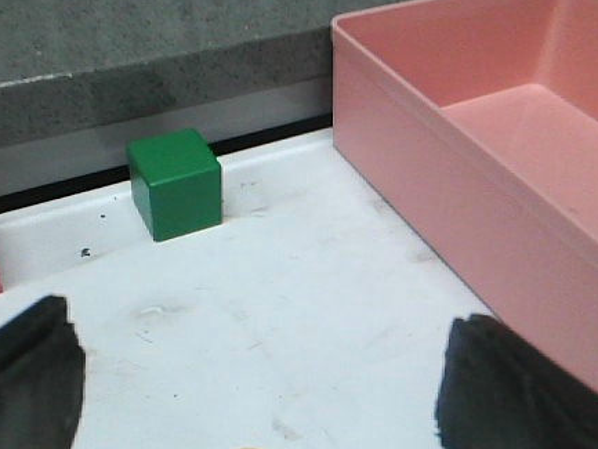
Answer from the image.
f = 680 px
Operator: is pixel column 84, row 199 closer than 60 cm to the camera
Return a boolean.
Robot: True
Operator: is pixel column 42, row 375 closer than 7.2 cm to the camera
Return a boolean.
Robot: False
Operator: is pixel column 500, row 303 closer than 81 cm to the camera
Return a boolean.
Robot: True
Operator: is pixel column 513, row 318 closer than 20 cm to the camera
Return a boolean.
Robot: False
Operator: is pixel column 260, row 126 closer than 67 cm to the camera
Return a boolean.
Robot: True
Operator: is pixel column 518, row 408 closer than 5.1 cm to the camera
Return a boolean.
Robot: False
